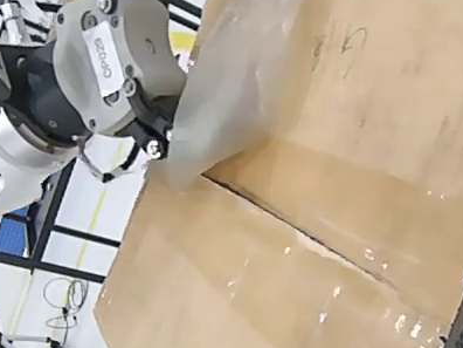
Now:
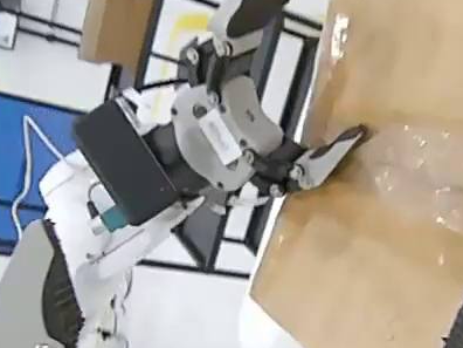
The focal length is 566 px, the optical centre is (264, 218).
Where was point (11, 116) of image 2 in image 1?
out of view
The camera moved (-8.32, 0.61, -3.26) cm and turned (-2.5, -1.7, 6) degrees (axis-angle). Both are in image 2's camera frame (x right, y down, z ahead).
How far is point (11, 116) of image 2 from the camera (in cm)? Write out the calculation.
Same point in image 1: out of view, so can't triangulate
Depth ≈ 335.7 cm
